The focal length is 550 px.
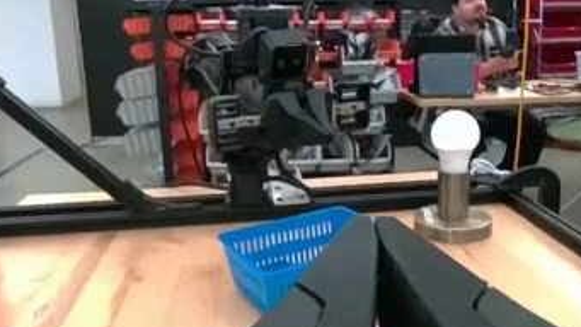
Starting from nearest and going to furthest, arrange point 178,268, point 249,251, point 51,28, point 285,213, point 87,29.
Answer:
point 249,251, point 178,268, point 285,213, point 87,29, point 51,28

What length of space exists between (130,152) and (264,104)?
2.422 m

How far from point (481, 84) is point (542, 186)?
1660mm

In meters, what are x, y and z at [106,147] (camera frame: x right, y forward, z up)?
(-1.163, 3.572, 0.106)

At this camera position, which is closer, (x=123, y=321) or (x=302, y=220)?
(x=123, y=321)

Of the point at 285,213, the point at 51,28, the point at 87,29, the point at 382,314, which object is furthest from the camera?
the point at 51,28

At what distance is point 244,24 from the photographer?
62.5 centimetres

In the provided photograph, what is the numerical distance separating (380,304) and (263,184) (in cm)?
67.6

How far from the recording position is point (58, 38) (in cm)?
473.6

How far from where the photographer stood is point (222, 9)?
2360 mm

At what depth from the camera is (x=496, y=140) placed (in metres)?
2.569

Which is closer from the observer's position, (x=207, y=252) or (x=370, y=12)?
(x=207, y=252)

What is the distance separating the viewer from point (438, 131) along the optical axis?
0.662 m

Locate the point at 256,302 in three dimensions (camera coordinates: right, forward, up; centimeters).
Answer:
(-3.1, 52.5, -12.9)

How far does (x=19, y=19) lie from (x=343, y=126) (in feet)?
15.794

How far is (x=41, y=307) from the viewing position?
1.805 ft

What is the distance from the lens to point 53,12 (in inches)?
184.86

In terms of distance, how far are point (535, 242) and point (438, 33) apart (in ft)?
5.666

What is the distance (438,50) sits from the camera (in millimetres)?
2177

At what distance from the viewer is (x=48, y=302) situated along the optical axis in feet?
1.840

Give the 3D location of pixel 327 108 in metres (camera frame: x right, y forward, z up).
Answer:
(0.040, 0.578, 0.058)

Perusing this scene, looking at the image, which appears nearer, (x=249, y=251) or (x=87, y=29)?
(x=249, y=251)

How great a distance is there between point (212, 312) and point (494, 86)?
2110mm
